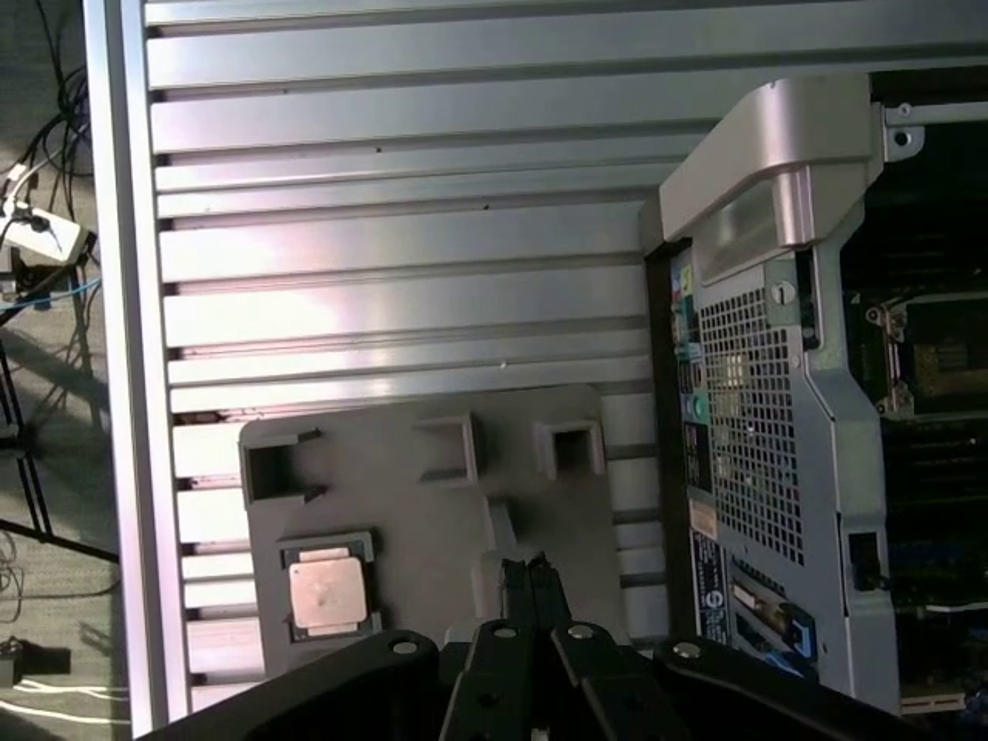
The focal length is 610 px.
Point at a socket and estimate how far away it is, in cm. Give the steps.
Pixel: (42, 232)
Opposite edges: (33, 251), (48, 214)
Span in the image = √((48 − 33)² + (251 − 214)²) = 40 px
Real span ≈ 7.8 cm
Distance = focal length × real span / span in the image = 610 × 7.8 / 40 = 119.0 cm
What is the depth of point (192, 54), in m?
0.38
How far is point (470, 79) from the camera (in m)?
0.38
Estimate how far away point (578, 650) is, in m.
0.11
